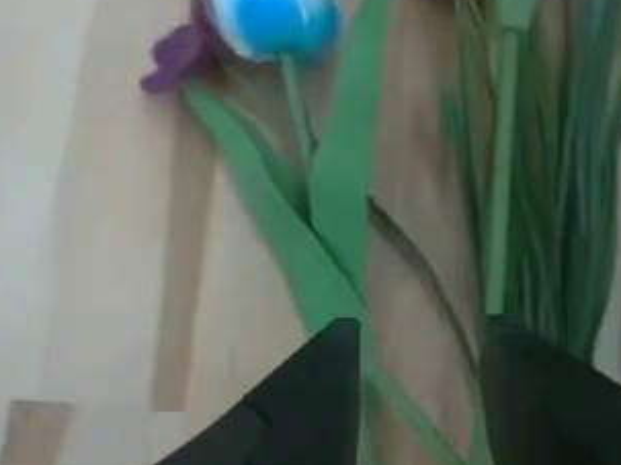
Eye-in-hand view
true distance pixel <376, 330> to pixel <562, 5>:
10.6 cm
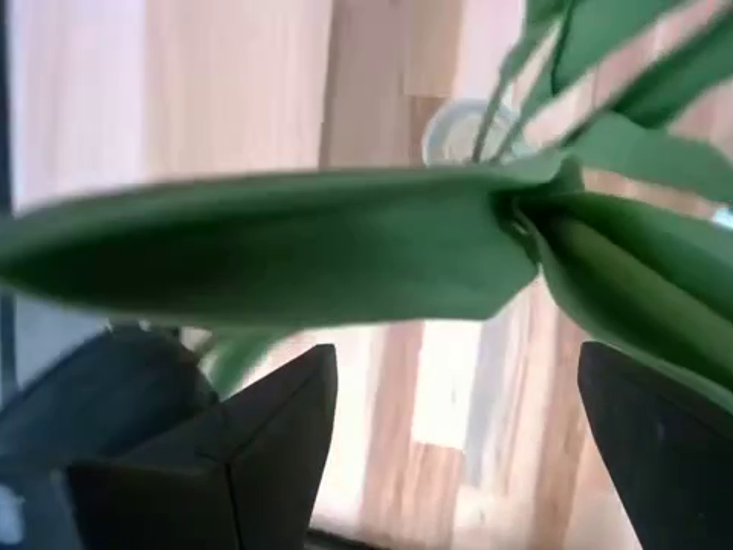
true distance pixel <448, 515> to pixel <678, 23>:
39.5 cm
